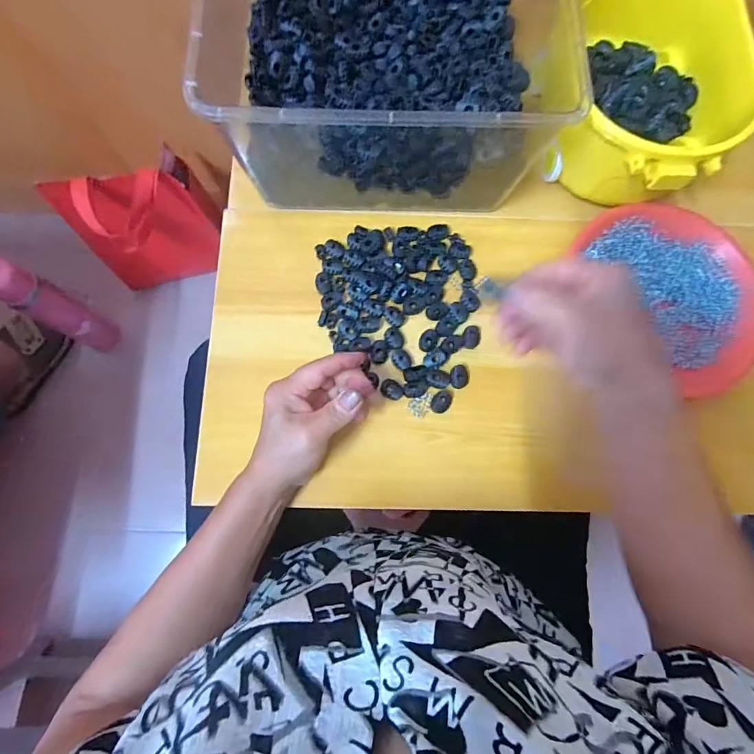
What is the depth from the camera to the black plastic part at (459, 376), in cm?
40.2
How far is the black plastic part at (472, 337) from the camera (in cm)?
41.1
